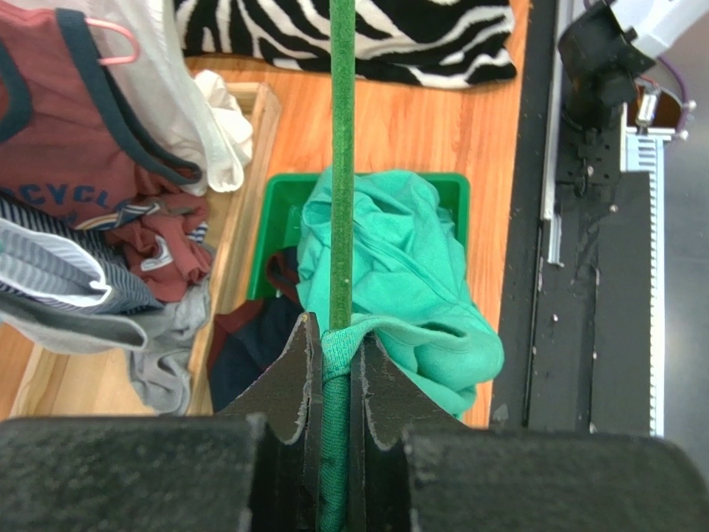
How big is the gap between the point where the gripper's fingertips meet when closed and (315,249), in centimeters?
35.8

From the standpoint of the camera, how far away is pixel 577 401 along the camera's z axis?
50.8cm

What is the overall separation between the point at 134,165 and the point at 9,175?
11.3cm

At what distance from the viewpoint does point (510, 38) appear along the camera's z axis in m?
0.676

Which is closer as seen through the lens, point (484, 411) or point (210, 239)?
point (484, 411)

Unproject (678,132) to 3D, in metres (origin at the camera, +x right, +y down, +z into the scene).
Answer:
(0.389, -0.160, 0.583)

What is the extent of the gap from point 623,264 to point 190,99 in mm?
491

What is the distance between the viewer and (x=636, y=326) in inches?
20.51

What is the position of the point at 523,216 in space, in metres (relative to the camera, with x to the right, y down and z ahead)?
(0.211, -0.063, 0.608)

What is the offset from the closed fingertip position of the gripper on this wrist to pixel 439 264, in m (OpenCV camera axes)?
(0.088, -0.021, 0.330)

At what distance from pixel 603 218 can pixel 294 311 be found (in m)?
0.374

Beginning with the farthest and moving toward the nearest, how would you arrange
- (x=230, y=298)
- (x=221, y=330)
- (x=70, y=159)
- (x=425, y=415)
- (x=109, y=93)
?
1. (x=230, y=298)
2. (x=221, y=330)
3. (x=70, y=159)
4. (x=109, y=93)
5. (x=425, y=415)

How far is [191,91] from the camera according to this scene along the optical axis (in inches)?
17.22

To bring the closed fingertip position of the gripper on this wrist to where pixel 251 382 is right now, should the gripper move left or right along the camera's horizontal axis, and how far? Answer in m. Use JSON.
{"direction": "left", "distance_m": 0.103}

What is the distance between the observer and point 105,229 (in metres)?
0.550

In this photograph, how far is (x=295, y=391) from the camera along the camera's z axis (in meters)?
0.087

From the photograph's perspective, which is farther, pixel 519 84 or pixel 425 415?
pixel 519 84

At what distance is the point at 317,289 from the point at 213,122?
20.3 cm

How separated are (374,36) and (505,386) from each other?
477 mm

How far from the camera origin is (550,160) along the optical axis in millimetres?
604

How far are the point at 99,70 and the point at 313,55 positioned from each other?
410 millimetres

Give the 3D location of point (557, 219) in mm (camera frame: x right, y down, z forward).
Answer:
(243, -55, 580)

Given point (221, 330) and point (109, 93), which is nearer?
point (109, 93)

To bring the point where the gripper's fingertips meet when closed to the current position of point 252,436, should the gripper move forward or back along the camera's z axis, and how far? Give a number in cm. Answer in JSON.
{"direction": "back", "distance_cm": 11.6}

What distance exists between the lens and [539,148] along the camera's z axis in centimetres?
63.4

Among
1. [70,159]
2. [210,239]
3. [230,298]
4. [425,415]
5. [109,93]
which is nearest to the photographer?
[425,415]

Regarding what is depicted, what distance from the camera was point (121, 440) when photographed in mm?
32
